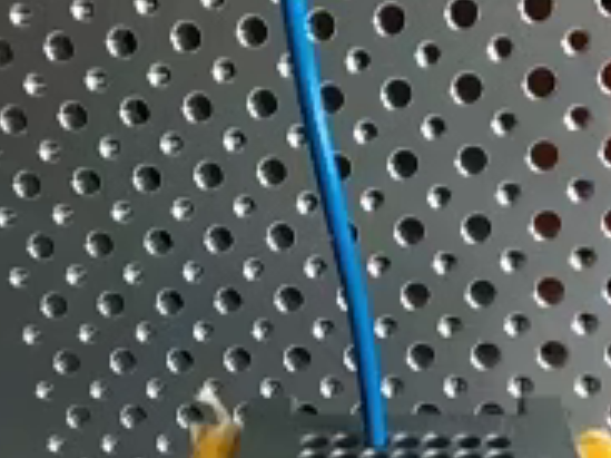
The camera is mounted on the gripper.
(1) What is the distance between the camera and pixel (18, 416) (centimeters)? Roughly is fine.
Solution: Roughly 35 centimeters.
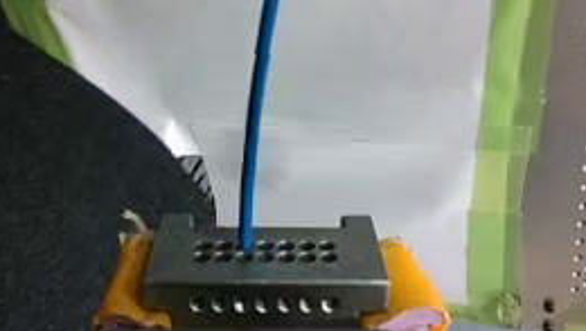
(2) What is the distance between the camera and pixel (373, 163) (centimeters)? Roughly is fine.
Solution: Roughly 62 centimeters.
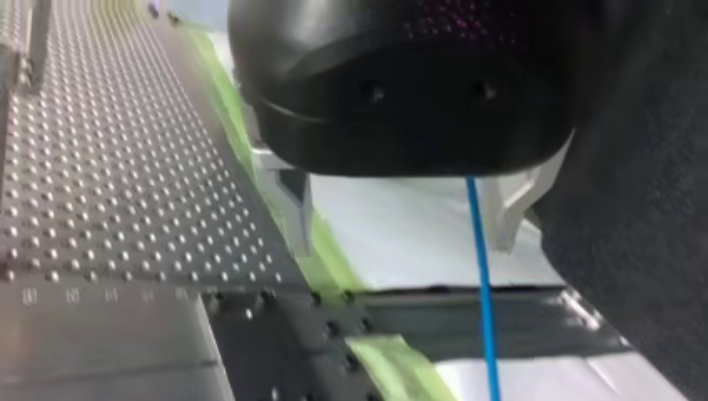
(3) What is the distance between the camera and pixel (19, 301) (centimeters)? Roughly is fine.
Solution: Roughly 27 centimeters.
